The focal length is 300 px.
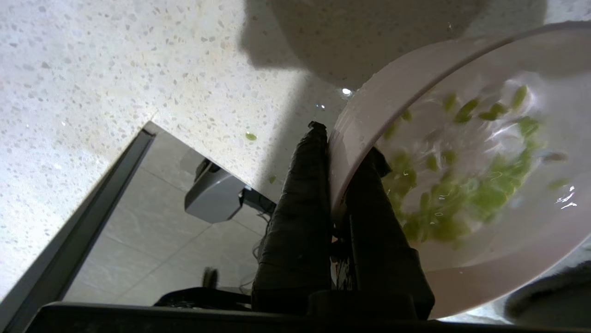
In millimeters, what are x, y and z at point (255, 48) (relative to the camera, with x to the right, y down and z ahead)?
(-25, -72, 177)

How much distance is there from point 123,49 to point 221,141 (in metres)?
0.08

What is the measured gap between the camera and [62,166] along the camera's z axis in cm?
21.1

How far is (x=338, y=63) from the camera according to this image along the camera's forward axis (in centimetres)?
18.9

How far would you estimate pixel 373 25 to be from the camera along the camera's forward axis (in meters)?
0.18

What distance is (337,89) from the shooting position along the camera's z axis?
0.653ft

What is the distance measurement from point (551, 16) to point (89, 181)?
1.095 feet

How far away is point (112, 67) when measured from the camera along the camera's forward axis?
0.17 metres

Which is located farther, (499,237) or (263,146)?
(263,146)

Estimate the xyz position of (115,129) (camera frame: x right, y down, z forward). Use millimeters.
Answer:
(-119, -27, 195)

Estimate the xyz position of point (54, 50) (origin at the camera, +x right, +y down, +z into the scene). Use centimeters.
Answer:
(-13.4, -6.6, 16.3)

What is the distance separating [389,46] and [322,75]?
1.76 inches

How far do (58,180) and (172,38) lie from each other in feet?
0.47

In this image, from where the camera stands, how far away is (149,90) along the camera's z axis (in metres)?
0.18

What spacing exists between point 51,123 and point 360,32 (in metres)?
0.20

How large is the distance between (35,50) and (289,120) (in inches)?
5.83

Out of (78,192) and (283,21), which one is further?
(78,192)

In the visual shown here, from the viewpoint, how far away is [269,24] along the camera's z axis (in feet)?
0.56

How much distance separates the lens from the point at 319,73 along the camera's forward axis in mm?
191

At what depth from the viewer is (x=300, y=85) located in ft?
0.64

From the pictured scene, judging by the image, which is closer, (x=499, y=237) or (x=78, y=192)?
(x=499, y=237)
